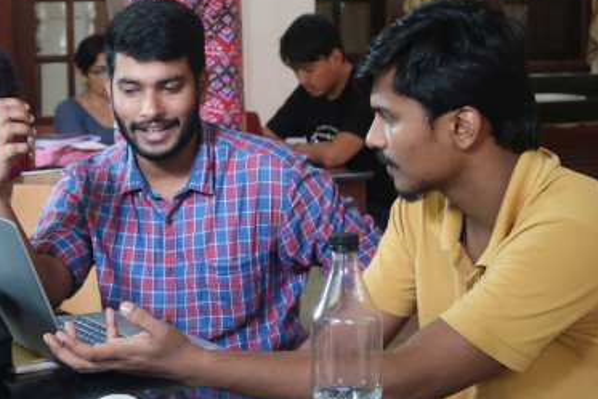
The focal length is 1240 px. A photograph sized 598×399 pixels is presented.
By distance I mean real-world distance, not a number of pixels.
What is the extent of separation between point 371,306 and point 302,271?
0.59 metres

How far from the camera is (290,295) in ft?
7.78

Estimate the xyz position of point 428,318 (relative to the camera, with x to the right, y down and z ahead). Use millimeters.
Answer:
(197, 181, 1937)

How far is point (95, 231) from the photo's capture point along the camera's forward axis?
93.9 inches

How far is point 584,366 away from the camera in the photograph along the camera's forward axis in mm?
1756

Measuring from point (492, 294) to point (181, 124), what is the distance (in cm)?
86

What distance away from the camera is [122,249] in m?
2.37

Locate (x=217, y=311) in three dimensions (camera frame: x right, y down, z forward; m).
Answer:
(-0.15, 0.21, 2.31)

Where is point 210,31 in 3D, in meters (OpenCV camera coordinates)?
(-0.23, -0.45, 3.28)

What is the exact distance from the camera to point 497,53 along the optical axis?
179 centimetres

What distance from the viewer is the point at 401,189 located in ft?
6.05

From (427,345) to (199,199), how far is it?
0.77m

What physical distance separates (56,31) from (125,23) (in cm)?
401

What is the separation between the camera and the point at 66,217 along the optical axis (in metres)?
2.34

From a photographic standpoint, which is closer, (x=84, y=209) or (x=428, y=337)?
(x=428, y=337)

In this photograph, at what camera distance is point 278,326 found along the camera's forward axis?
2334 millimetres

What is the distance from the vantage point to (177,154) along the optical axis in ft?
7.61

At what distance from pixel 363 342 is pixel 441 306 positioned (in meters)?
0.24

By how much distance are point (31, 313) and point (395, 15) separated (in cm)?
553

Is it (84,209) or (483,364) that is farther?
(84,209)

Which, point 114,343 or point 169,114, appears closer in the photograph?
point 114,343
